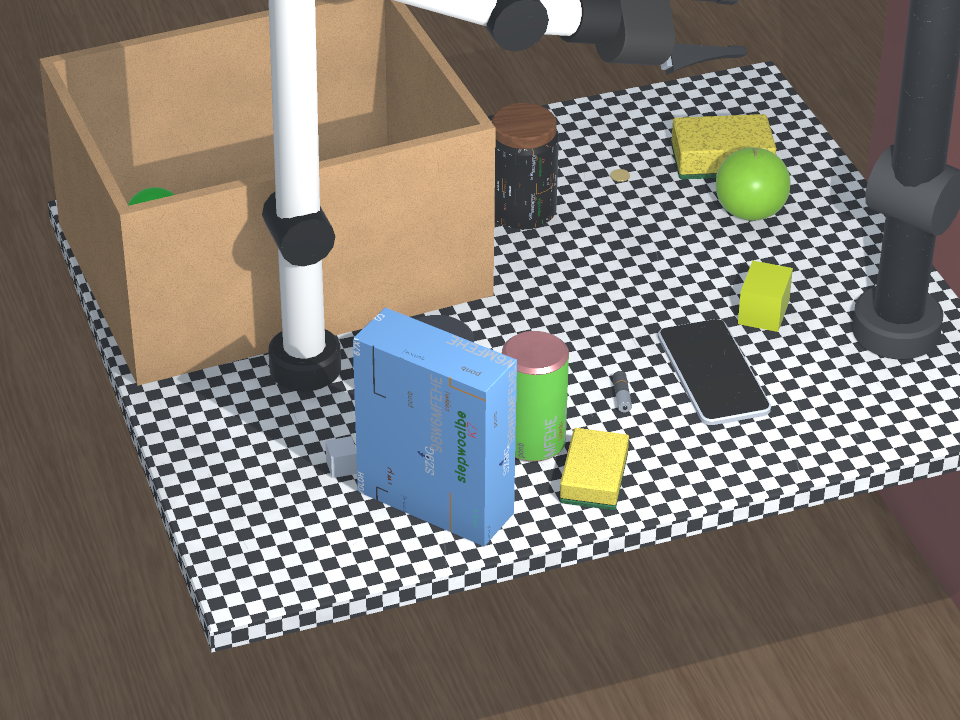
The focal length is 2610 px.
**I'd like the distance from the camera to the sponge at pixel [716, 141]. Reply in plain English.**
Estimated at 2.98 meters.

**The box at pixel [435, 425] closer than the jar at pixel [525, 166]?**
yes

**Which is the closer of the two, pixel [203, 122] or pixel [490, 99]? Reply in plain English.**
Pixel [203, 122] is the nearer one.

